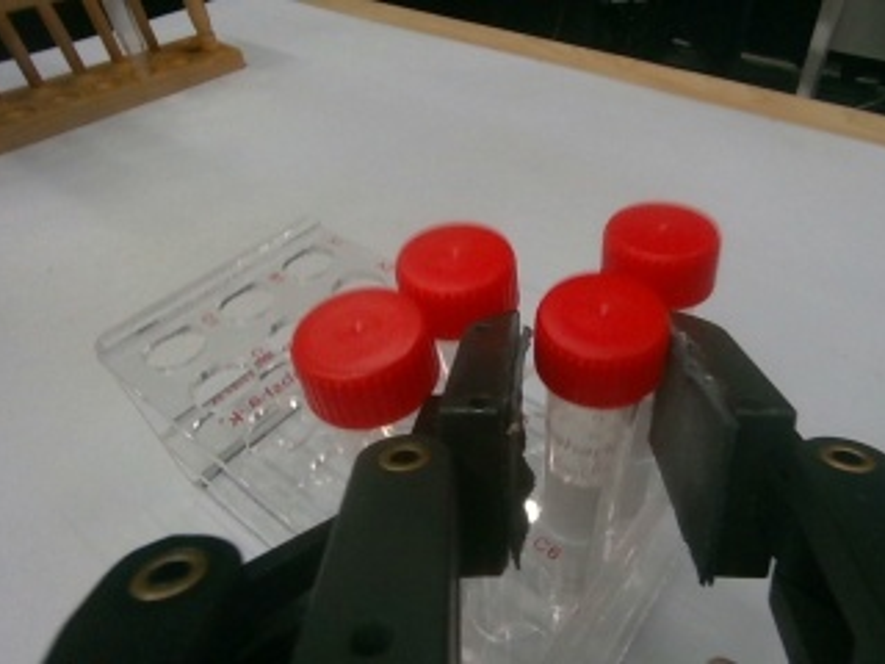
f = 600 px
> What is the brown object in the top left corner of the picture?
It is a wooden rack with upright pegs.
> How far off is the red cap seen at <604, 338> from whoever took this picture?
81 millimeters
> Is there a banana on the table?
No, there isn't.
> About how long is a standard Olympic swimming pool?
An Olympic swimming pool is 50 metres long.
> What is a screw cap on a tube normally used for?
Sealing the tube's contents inside
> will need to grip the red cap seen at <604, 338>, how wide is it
18 millimeters
